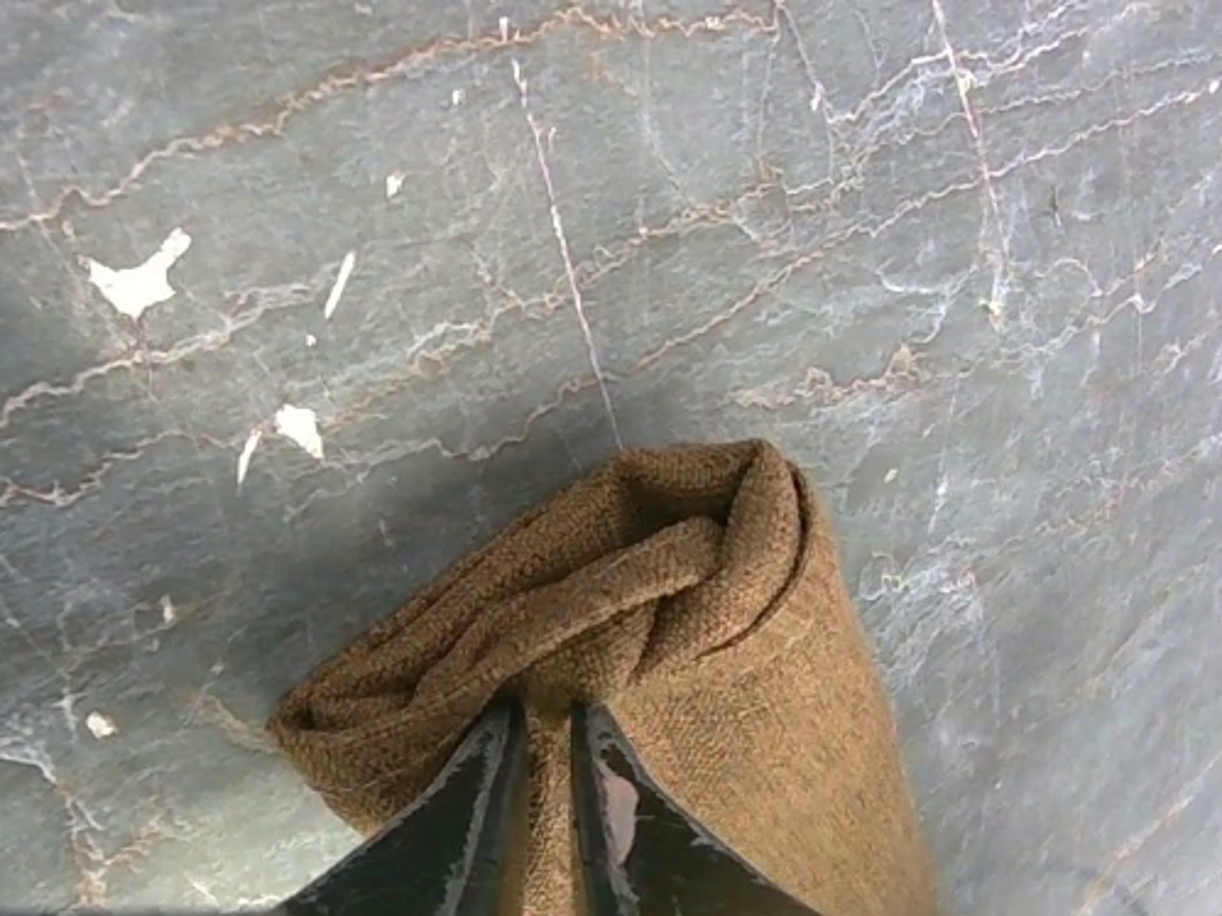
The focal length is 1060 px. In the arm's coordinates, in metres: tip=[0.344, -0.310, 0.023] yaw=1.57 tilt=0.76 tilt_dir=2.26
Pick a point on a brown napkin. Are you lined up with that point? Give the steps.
Brown napkin: at (650, 601)
Spot straight below the gripper: (484, 683)
Error right in the picture ≈ 0.014 m
Error up in the picture ≈ 0.017 m
Picture right, in the arm's axes = (cos(yaw), sin(yaw)) = (cos(1.57), sin(1.57)) = (0.001, 1.000)
Picture up, in the arm's axes = (-sin(yaw), cos(yaw)) = (-1.000, 0.001)
Move = error right · picture right + error up · picture up = 0.014 · (0.001, 1.000) + 0.017 · (-1.000, 0.001) = (-0.017, 0.014) m
Goal = tip + move = (0.344, -0.310) + (-0.017, 0.014) = (0.327, -0.296) m
Length of the move = √((-0.017)² + 0.014²) = 0.022 m
Lined up (within 0.02 m)? 0.022 ≥ 0.02, so no
